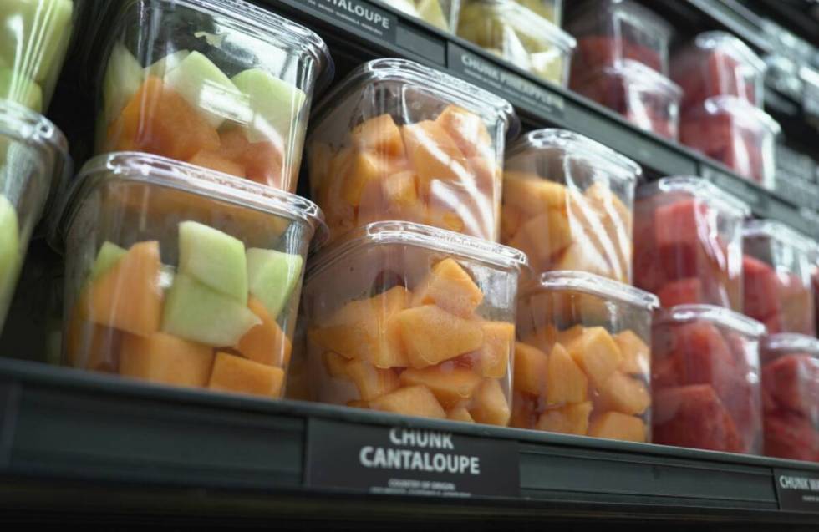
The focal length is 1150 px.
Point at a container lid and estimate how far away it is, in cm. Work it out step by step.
Position in the image: (187, 184)
Edge pixels: (74, 179), (320, 210)
Size in pixels = sqrt((320 - 74)^2 + (210 - 179)^2) = 248 px
Real size ≈ 12.5 cm
Distance = focal length * real size / size in pixels = 1150 * 12.5 / 248 = 58.0 cm
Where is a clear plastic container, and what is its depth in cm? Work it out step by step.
Position in the image: (182, 273)
Edge pixels: (54, 220), (292, 323)
Size in pixels = sqrt((292 - 54)^2 + (323 - 220)^2) = 259 px
Real size ≈ 12.7 cm
Distance = focal length * real size / size in pixels = 1150 * 12.7 / 259 = 56.4 cm
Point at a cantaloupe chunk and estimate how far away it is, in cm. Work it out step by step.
Position in the image: (129, 292)
Edge pixels: (114, 327), (152, 240)
Size in pixels = sqrt((152 - 114)^2 + (327 - 240)^2) = 95 px
Real size ≈ 4.5 cm
Distance = focal length * real size / size in pixels = 1150 * 4.5 / 95 = 54.5 cm
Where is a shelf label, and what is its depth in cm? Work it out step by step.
Position in the image: (409, 462)
Edge pixels: (307, 452), (519, 470)
Size in pixels = sqrt((519 - 307)^2 + (470 - 452)^2) = 213 px
Real size ≈ 10.1 cm
Distance = focal length * real size / size in pixels = 1150 * 10.1 / 213 = 54.5 cm
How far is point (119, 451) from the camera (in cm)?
47.9
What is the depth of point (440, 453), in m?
0.56
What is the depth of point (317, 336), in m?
0.67
